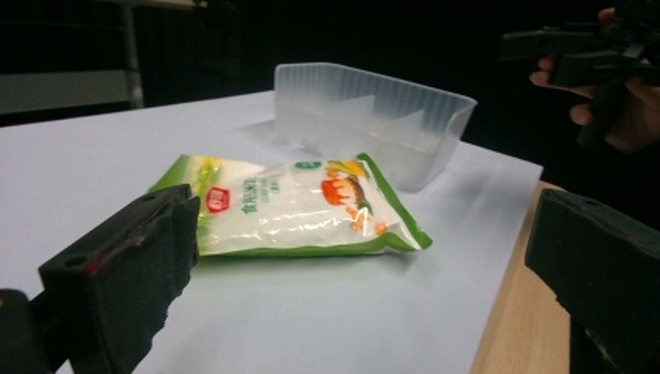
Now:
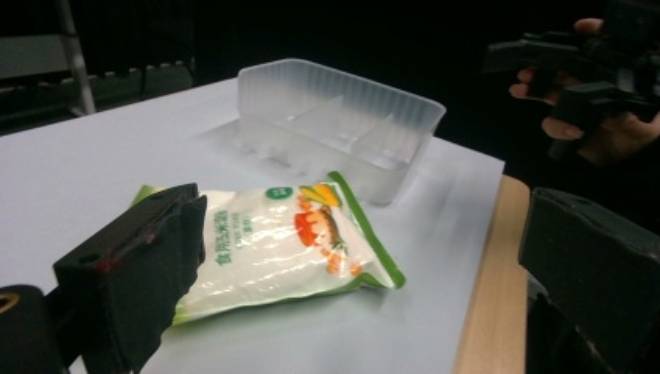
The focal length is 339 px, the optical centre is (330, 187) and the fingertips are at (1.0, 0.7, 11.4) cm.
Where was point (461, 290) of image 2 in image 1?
[495, 264]
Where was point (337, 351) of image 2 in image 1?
[358, 303]
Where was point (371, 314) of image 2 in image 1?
[395, 277]
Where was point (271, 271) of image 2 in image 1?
[295, 223]
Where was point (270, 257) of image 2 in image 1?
[294, 211]
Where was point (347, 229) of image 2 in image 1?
[374, 195]
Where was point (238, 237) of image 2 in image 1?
[266, 194]
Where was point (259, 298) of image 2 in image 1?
[280, 244]
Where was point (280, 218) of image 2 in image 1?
[307, 183]
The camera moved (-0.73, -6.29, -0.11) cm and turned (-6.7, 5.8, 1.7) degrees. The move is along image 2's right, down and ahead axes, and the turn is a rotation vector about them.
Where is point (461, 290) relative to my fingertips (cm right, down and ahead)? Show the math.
Match in image 1: (495, 264)
Lens distortion: small
With the camera's turn undone = (495, 264) rotated by (6.7, -5.8, -1.7) degrees = (453, 217)
Disparity in y = 217 − 290 = -73 px
Pixels from centre = 217 − 187 = 30 px
Depth = (focal length × move down − pixels from centre × move ahead) ÷ disparity = (339 × (-6.29) − 30 × (-0.11)) ÷ (-73) = (-2132.31 − (-3.3)) ÷ (-73) = -2129.01 ÷ (-73) = 29.2 cm
Right of the camera = (x − centre x) × depth ÷ focal length = (461 − 330) × 29.2 ÷ 339 = 11.3 cm
Down from the camera = (y − centre y) × depth ÷ focal length = (290 − 187) × 29.2 ÷ 339 = 8.9 cm
Offset = (right, down, depth) − fingertips = (11.3, 8.9, 29.2) − (1.0, 0.7, 11.4) = (10.3, 8.2, 17.8) cm
Would the fingertips close on that exact spot? no
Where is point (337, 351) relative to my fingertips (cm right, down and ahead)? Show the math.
Match in image 1: (358, 303)
Lens distortion: small
With the camera's turn undone = (358, 303) rotated by (6.7, -5.8, -1.7) degrees = (326, 260)
Disparity in y = 260 − 351 = -91 px
Pixels from centre = 260 − 187 = 73 px
Depth = (focal length × move down − pixels from centre × move ahead) ÷ disparity = (339 × (-6.29) − 73 × (-0.11)) ÷ (-91) = (-2132.31 − (-8.03)) ÷ (-91) = -2124.28 ÷ (-91) = 23.3 cm
Right of the camera = (x − centre x) × depth ÷ focal length = (337 − 330) × 23.3 ÷ 339 = 0.5 cm
Down from the camera = (y − centre y) × depth ÷ focal length = (351 − 187) × 23.3 ÷ 339 = 11.3 cm
Offset = (right, down, depth) − fingertips = (0.5, 11.3, 23.3) − (1.0, 0.7, 11.4) = (-0.5, 10.6, 11.9) cm
Would the fingertips close on that exact spot? no
